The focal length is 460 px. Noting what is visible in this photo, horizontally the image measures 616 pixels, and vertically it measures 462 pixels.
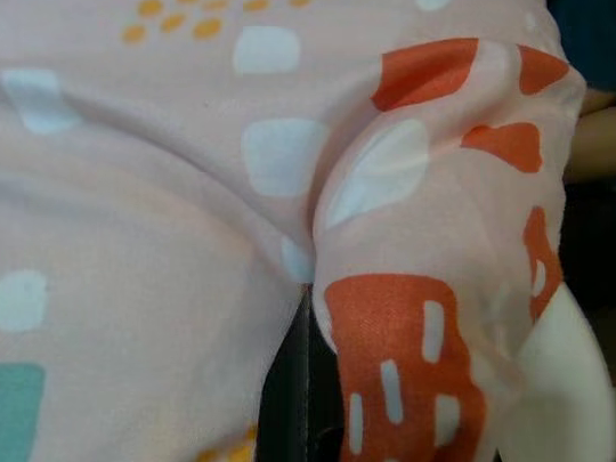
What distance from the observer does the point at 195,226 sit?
0.100 metres

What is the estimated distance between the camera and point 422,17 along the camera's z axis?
10.4 cm

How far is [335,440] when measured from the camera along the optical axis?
6.2 cm

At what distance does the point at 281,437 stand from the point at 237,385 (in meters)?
0.028

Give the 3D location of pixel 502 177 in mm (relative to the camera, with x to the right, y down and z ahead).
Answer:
(36, -10, 84)

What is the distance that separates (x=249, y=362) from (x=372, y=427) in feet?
0.120

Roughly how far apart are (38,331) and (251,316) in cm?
4.3

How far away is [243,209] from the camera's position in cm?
10.0

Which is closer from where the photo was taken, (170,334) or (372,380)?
(372,380)

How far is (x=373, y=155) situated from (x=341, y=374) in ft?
0.123

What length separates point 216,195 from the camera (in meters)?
0.100

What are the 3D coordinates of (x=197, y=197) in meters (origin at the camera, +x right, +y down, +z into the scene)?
(-0.024, -0.007, 0.101)

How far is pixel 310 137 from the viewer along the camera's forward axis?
0.301 feet

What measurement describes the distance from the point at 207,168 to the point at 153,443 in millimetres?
55

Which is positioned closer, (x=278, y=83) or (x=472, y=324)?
(x=472, y=324)

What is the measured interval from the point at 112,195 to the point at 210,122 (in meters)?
0.026

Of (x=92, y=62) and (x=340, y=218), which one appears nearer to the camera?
(x=340, y=218)

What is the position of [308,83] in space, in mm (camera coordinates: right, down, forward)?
(0, -31, 96)

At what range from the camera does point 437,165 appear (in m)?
0.080

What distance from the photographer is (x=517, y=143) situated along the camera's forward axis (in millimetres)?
89

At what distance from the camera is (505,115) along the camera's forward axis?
0.092 m
